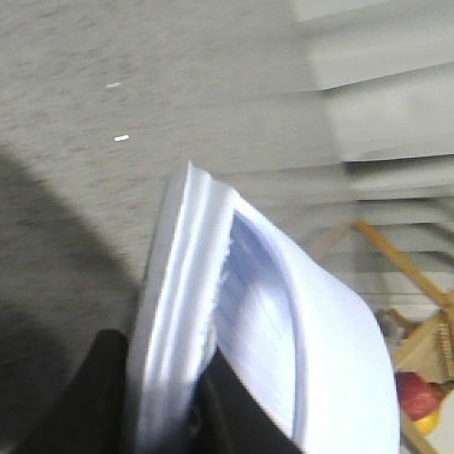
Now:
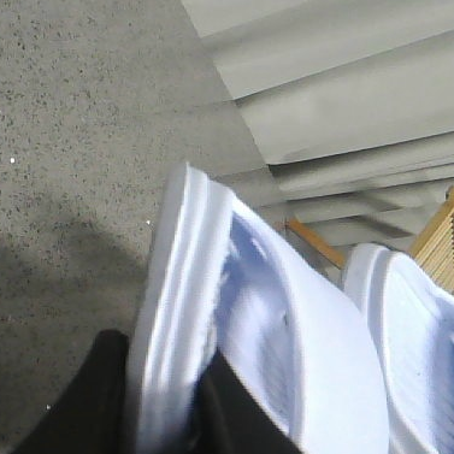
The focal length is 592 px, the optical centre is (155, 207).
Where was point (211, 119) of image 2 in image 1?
[299, 108]
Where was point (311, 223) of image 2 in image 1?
[378, 226]
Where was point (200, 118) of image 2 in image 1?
[290, 106]
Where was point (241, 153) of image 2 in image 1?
[322, 146]
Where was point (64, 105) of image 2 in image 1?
[172, 81]
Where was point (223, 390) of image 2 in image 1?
on the gripper
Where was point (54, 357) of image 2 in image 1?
hidden
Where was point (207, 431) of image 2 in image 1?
on the gripper
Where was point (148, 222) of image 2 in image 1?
hidden
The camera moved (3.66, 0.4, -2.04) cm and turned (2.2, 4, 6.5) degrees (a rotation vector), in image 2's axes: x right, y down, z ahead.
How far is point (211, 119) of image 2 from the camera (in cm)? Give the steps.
In image 1: (299, 108)
Lens distortion: small
Corrected for the turn = (299, 108) rotated by (-2.2, -4, -6.5) degrees = (245, 119)
Disparity in x = 245 - 211 = 34 px
Pixels from centre = 245 - 155 = 90 px
Depth = (focal length · move right - pixels from centre · move ahead) / disparity = (592 · 3.66 - 90 · (-2.04)) / 34 = (2166.72 - (-183.6)) / 34 = 2350.32 / 34 = 69.1 cm
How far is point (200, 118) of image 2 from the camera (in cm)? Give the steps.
In image 1: (290, 106)
Lens distortion: small
Corrected for the turn = (290, 106) rotated by (-2.2, -4, -6.5) degrees = (236, 118)
Disparity in x = 236 - 200 = 36 px
Pixels from centre = 236 - 155 = 81 px
Depth = (focal length · move right - pixels from centre · move ahead) / disparity = (592 · 3.66 - 81 · (-2.04)) / 36 = (2166.72 - (-165.24)) / 36 = 2331.96 / 36 = 64.8 cm
